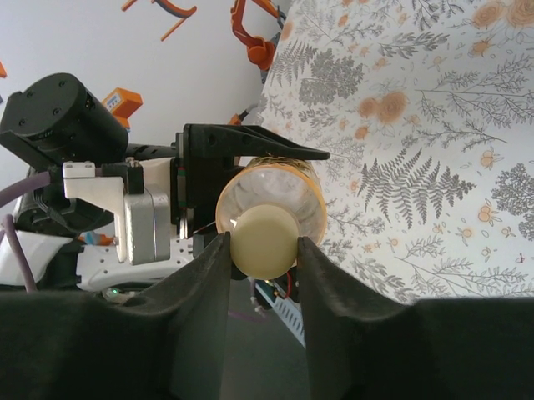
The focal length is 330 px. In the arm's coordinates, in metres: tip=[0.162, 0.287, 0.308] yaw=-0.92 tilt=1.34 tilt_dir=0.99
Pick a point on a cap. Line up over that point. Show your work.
Cap: pixel (265, 240)
Spot straight below the gripper: (264, 240)
Offset right in the image ~ 0.005 m
Offset up in the image ~ -0.001 m
Image right, in the arm's axes = (cos(yaw), sin(yaw)) = (cos(-0.92), sin(-0.92)) = (0.606, -0.796)
Image up, in the arm's axes = (-sin(yaw), cos(yaw)) = (0.796, 0.606)
Move = offset right * image right + offset up * image up = 0.005 * (0.606, -0.796) + (-0.001) * (0.796, 0.606) = (0.002, -0.005) m
Goal = tip + move = (0.162, 0.287) + (0.002, -0.005) = (0.164, 0.282) m
Distance to move = sqrt(0.002**2 + (-0.005)**2) = 0.005 m
Lined up before the move (within 0.02 m)? 0.005 < 0.02, so yes
